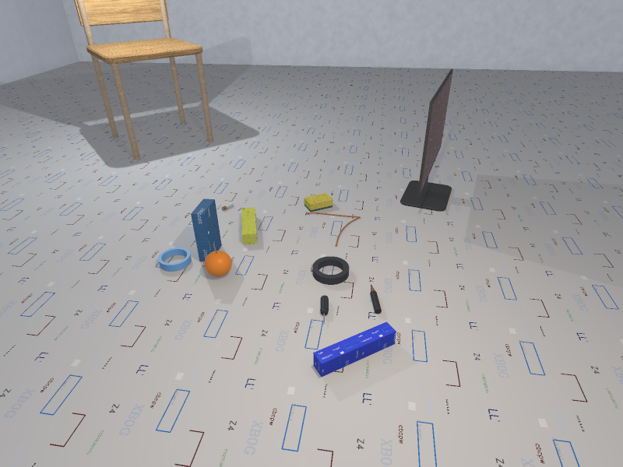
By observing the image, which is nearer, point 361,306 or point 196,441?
point 196,441

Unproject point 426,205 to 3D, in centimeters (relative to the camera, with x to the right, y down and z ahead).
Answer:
(42.8, -10.6, 158.4)

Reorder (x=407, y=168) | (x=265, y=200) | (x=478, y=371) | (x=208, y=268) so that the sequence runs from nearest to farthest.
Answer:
(x=478, y=371)
(x=208, y=268)
(x=265, y=200)
(x=407, y=168)

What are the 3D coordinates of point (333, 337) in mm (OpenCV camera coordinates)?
(54, 254, 1036)

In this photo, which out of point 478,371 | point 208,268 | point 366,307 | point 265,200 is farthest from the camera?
point 265,200

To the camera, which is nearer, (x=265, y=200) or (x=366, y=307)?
(x=366, y=307)

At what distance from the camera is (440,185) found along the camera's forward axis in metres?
1.72

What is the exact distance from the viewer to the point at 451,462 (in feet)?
2.53

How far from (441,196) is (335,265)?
0.61m

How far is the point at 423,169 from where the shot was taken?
135.5 centimetres

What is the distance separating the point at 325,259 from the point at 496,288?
48.9cm

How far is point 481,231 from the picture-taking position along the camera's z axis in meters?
1.44

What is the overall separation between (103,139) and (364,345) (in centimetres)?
194.5

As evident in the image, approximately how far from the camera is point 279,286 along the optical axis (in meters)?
1.20

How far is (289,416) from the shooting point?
33.62 inches

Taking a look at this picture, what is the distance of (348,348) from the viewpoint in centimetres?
94.9

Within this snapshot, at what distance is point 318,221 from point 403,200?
0.35 metres

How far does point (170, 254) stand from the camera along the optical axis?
4.362ft

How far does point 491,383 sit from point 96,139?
2.20 m

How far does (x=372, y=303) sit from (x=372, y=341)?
171 millimetres

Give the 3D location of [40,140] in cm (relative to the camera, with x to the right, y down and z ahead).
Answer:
(-144.8, -49.7, 226.7)

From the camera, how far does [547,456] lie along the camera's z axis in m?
0.78
